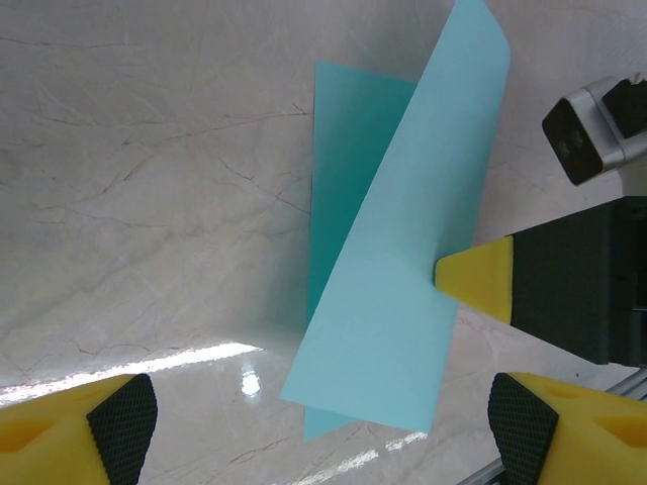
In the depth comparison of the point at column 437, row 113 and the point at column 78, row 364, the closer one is the point at column 78, row 364.
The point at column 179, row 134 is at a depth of fifteen centimetres.
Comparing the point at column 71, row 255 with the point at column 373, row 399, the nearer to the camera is the point at column 71, row 255.
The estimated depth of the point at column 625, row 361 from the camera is fourteen centimetres.
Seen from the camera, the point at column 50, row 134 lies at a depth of thirteen centimetres.
